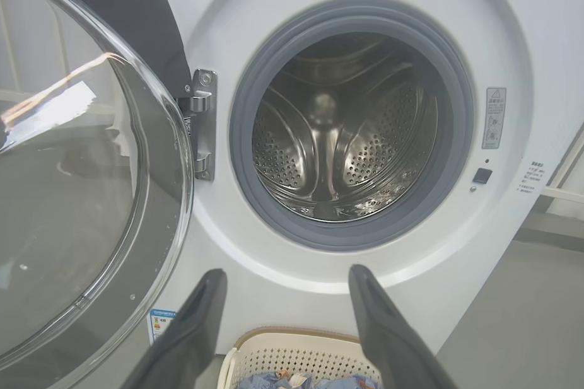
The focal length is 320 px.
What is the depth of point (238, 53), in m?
0.35
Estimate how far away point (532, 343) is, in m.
0.79
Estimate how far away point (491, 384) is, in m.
0.67
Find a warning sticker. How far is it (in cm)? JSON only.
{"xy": [496, 93], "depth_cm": 38.6}
